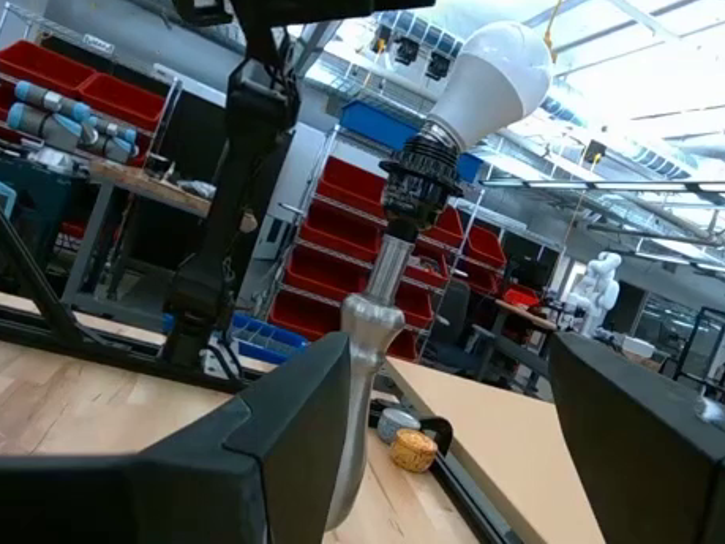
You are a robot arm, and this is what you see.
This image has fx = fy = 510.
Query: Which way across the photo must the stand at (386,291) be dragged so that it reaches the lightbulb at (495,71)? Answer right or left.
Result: Right
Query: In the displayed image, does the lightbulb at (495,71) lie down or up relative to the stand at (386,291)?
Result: Up
